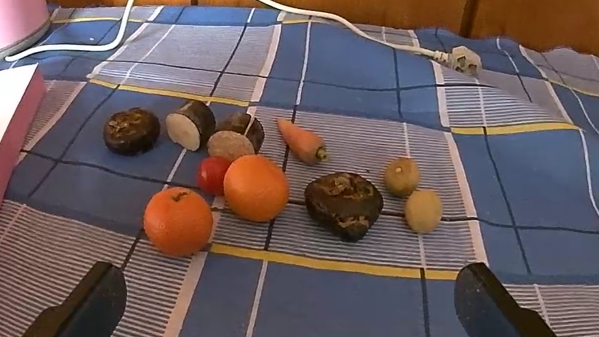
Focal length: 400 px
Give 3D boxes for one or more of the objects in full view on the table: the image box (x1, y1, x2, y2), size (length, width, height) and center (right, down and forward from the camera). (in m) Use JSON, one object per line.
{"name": "orange fruit", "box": [143, 187, 213, 256], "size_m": [0.037, 0.027, 0.030], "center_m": [-0.067, 0.033, 0.214]}
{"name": "orange fruit", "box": [224, 155, 289, 222], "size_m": [0.036, 0.029, 0.030], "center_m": [-0.026, 0.015, 0.240]}
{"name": "dark brown mushroom", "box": [304, 172, 383, 242], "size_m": [0.045, 0.035, 0.025], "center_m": [0.028, 0.025, 0.239]}
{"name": "small yellow-green fruit", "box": [404, 189, 443, 234], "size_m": [0.022, 0.021, 0.018], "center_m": [0.077, 0.030, 0.244]}

